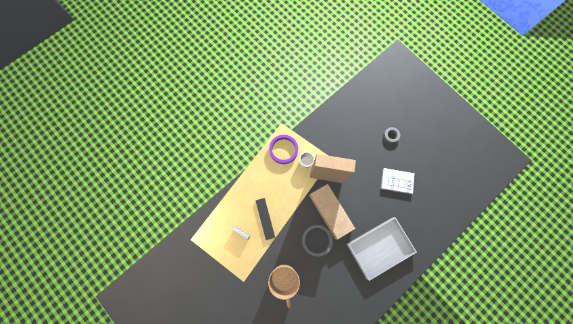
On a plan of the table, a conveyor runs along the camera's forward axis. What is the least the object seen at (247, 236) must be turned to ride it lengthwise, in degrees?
59

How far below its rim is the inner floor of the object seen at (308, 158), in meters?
0.04

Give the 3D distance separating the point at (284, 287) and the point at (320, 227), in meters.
0.21

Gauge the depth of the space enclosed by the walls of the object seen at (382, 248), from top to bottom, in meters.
0.03

